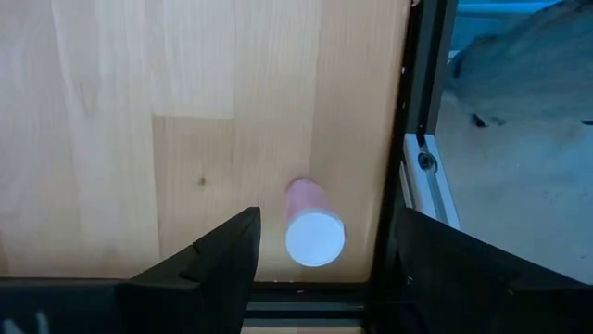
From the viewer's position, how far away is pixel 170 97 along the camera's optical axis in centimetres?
17.3

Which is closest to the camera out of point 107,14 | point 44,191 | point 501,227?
point 107,14

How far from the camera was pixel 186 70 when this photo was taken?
170 millimetres

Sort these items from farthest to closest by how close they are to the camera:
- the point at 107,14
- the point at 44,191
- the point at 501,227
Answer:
the point at 501,227 → the point at 44,191 → the point at 107,14

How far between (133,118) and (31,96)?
5.5 cm

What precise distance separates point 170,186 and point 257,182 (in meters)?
0.053

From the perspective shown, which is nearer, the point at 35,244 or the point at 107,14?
the point at 107,14

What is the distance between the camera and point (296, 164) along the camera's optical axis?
7.49 inches

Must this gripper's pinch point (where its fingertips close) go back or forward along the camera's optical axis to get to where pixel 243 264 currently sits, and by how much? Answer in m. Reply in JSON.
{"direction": "back", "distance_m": 0.026}

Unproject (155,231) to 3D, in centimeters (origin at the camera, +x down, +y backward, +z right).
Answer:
(4.0, -19.3, -9.3)

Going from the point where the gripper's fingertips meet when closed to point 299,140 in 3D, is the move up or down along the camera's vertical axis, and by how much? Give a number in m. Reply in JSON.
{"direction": "up", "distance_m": 0.037}

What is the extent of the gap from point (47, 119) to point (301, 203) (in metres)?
0.154

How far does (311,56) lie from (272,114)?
0.041m

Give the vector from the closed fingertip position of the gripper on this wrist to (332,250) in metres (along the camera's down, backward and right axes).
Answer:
(0.017, -0.025, 0.005)

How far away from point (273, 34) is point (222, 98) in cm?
4.7

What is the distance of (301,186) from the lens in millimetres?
179

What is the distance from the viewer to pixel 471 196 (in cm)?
63.6

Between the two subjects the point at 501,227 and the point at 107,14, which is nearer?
the point at 107,14

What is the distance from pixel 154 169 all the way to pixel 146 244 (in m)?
0.052

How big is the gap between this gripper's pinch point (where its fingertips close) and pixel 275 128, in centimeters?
8.9

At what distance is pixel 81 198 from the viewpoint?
18.4 centimetres

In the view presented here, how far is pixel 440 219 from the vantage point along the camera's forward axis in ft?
0.530

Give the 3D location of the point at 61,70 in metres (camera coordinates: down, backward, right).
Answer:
(-0.055, -0.164, -0.132)

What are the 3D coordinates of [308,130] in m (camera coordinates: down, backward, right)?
(-0.024, -0.185, 0.006)

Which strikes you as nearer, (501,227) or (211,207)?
(211,207)

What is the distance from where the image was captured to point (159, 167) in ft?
0.600

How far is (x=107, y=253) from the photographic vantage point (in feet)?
0.638
